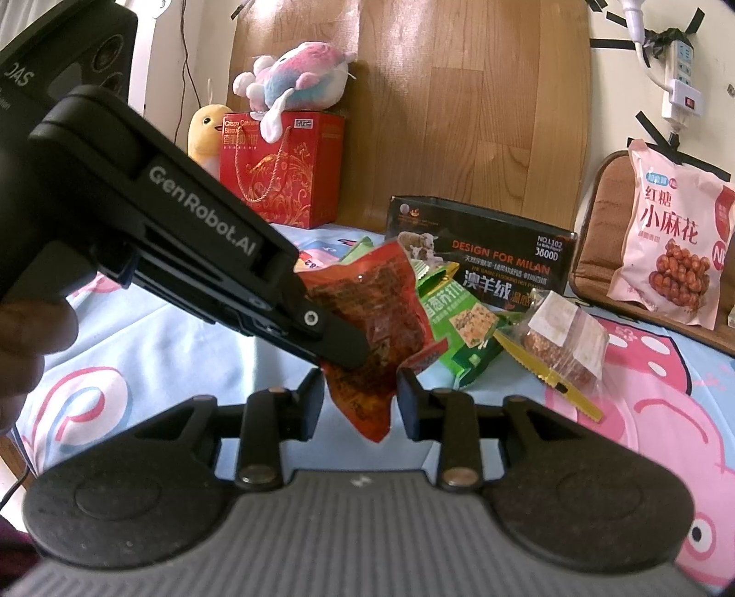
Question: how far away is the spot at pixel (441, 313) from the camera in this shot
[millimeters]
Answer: Approx. 212 millimeters.

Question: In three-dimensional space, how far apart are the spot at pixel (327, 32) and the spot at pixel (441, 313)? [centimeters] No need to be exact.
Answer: Approx. 61 centimeters.

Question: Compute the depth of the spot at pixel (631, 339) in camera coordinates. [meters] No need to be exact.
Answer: Approx. 0.27 meters.

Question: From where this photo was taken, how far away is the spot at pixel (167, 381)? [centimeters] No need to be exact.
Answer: Approx. 18 centimeters.

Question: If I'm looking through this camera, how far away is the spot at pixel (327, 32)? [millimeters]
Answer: Approx. 518 millimeters.

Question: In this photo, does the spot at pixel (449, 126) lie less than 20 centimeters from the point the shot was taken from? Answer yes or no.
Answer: No.

